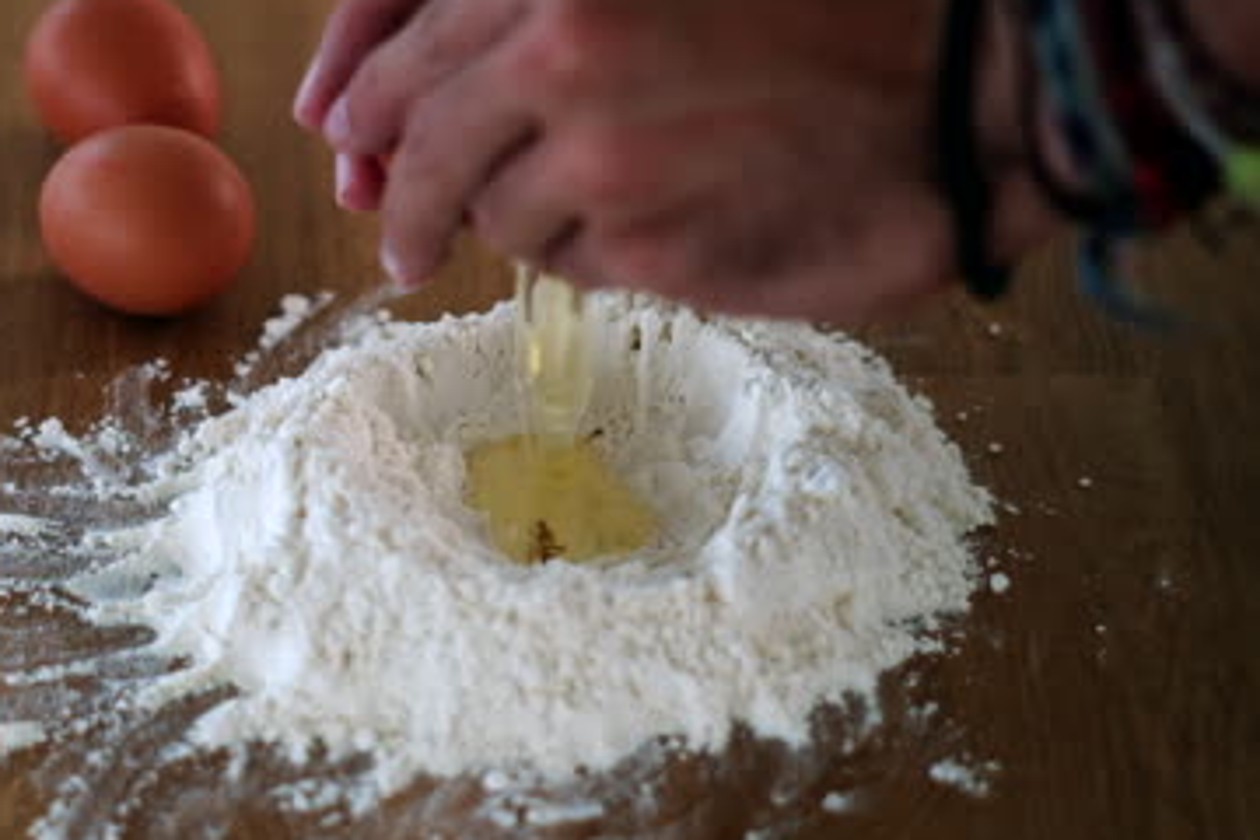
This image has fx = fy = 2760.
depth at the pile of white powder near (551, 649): 0.690 metres
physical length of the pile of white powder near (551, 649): 0.235 metres
